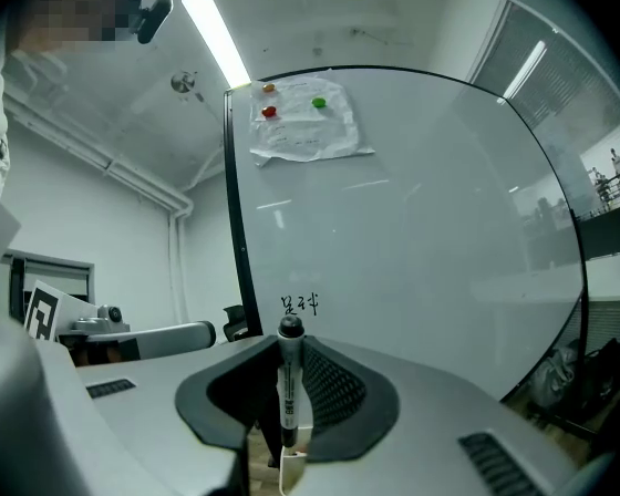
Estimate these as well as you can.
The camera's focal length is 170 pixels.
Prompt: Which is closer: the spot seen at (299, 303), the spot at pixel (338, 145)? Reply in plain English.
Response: Comparing the spot seen at (299, 303) and the spot at pixel (338, 145), the smaller distance from the camera belongs to the spot seen at (299, 303).

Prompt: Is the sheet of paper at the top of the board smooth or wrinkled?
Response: The sheet of paper is wrinkled.

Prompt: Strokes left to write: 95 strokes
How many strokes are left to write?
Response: 95 strokes

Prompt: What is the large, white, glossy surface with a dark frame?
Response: It is a whiteboard.

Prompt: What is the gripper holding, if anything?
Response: The gripper is holding a whiteboard marker.

